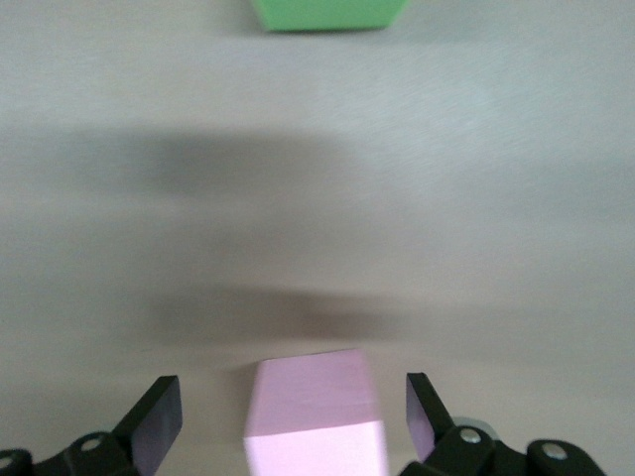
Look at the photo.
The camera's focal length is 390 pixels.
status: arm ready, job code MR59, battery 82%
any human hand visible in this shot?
No, there's no human hand in view.
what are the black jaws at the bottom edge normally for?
Gripping and holding objects.
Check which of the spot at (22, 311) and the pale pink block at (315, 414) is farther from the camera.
spot at (22, 311)
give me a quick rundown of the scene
A pink block sits at the bottom between two black gripper jaws, on a pale, slightly shiny surface with soft shadows. Part of a bright green object is visible at the top edge.
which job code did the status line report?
The job code is MR59.
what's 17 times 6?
102
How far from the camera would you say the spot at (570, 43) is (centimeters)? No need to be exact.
18
